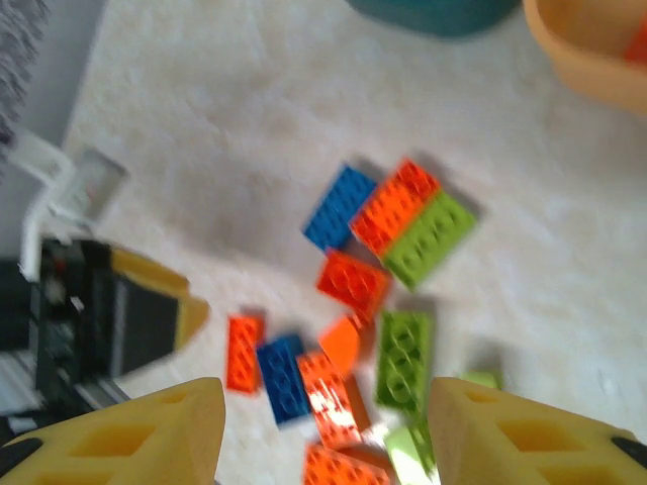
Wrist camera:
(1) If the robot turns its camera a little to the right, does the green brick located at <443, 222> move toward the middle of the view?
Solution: yes
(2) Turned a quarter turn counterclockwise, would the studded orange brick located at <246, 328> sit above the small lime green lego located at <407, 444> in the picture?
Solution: no
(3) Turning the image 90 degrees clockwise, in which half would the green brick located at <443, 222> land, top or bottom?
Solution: bottom
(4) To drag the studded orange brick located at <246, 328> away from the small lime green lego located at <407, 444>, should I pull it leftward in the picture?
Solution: yes
